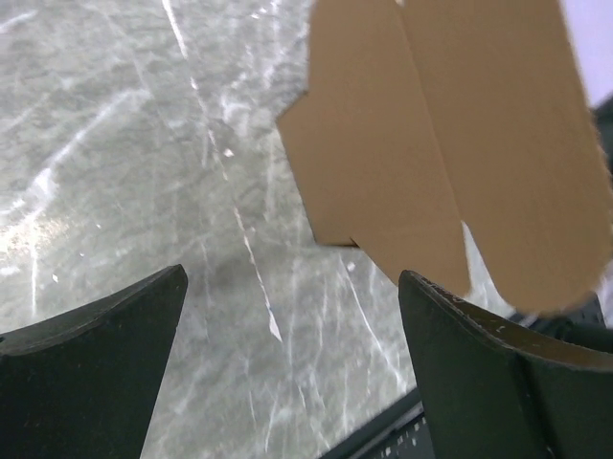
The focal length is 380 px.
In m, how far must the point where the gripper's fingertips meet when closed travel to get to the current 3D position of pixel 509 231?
0.10

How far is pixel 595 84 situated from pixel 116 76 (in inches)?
27.01

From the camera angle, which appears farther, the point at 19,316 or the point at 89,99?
the point at 89,99

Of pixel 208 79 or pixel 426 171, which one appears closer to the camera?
pixel 426 171

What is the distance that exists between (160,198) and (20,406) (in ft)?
0.69

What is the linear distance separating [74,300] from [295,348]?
0.528 feet

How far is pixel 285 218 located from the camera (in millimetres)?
306

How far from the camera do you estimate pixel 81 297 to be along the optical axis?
0.764 ft

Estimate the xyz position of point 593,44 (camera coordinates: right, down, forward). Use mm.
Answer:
(445, -290, 573)

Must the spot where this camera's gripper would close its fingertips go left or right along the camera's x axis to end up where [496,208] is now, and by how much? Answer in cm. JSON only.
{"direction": "right", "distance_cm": 8.9}

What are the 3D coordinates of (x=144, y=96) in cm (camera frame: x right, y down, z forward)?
(-11.3, -9.5, 26.0)

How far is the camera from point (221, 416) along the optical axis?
0.27 metres

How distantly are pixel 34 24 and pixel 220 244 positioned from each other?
0.18m

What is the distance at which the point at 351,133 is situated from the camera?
226 mm

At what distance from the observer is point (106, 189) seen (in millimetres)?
245

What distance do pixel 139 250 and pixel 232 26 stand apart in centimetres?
19.0

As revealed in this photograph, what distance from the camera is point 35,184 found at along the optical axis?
0.23 metres

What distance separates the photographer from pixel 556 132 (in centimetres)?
13.4

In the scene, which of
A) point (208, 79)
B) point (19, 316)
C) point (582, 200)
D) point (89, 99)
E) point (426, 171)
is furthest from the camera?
point (208, 79)

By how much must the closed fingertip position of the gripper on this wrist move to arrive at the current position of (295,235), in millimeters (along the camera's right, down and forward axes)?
(-2, -15, 160)

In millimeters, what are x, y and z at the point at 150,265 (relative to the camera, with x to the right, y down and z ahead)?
(-105, 23, 254)

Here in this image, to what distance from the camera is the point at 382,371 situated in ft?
1.12

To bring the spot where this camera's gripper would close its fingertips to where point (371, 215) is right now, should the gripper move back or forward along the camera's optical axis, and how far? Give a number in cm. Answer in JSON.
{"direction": "forward", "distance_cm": 9.1}

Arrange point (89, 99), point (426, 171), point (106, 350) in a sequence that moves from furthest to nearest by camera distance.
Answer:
point (89, 99) → point (426, 171) → point (106, 350)

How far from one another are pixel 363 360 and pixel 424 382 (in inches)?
8.98

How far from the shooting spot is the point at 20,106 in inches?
8.87
